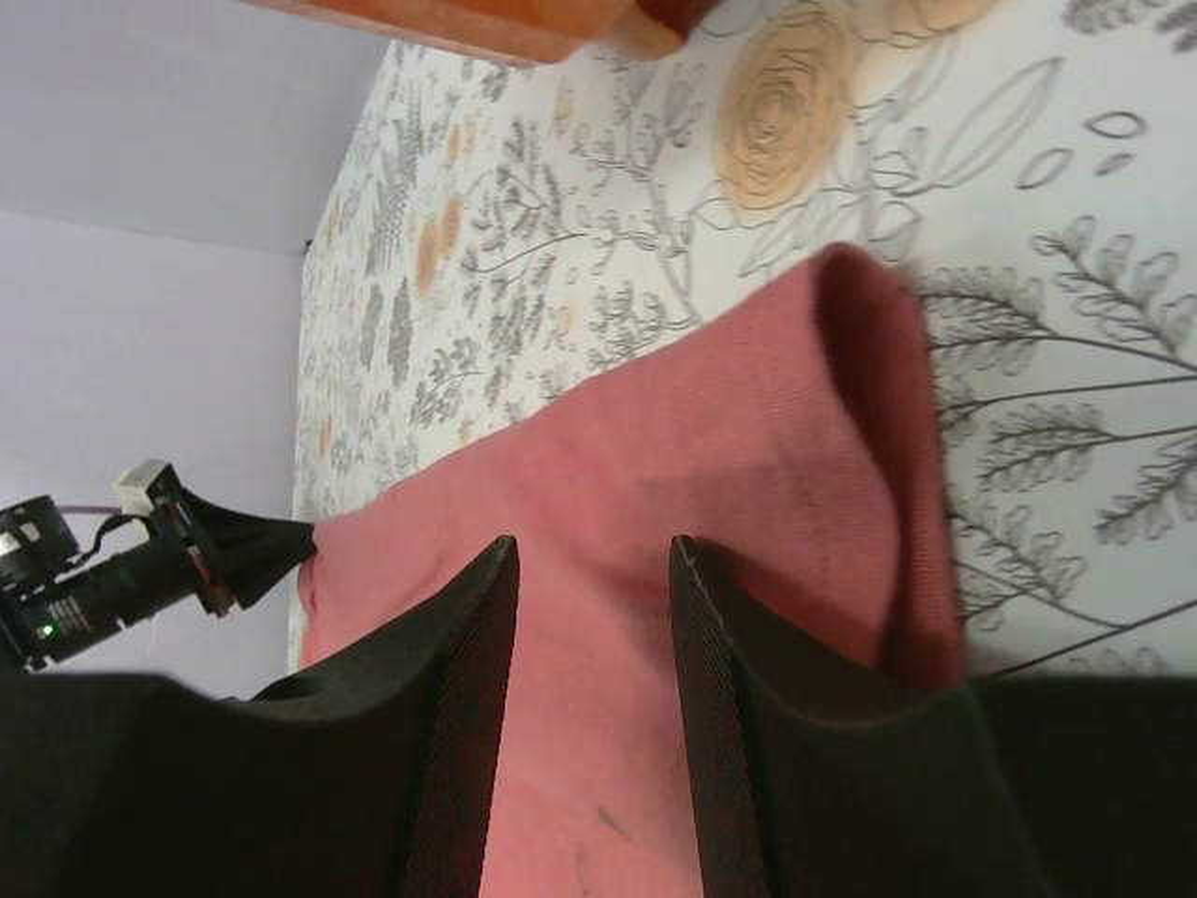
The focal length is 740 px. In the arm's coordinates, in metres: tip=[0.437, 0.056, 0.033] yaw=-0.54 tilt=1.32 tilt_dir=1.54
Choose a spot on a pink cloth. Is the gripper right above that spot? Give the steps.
Pink cloth: at (775, 438)
Going straight down, the gripper lands at: (684, 552)
Offset right in the picture ~ 0.038 m
Offset up in the picture ~ 0.018 m
Picture right, in the arm's axes = (cos(yaw), sin(yaw)) = (cos(-0.54), sin(-0.54)) = (0.858, -0.514)
Picture up, in the arm's axes = (-sin(yaw), cos(yaw)) = (0.514, 0.858)
Move = offset right * picture right + offset up * picture up = 0.038 * (0.858, -0.514) + 0.018 * (0.514, 0.858) = (0.042, -0.004) m
Goal = tip + move = (0.437, 0.056) + (0.042, -0.004) = (0.479, 0.052) m
Length of the move = sqrt(0.042**2 + (-0.004)**2) = 0.042 m
Lined up (within 0.02 m)? 0.042 >= 0.02, so no
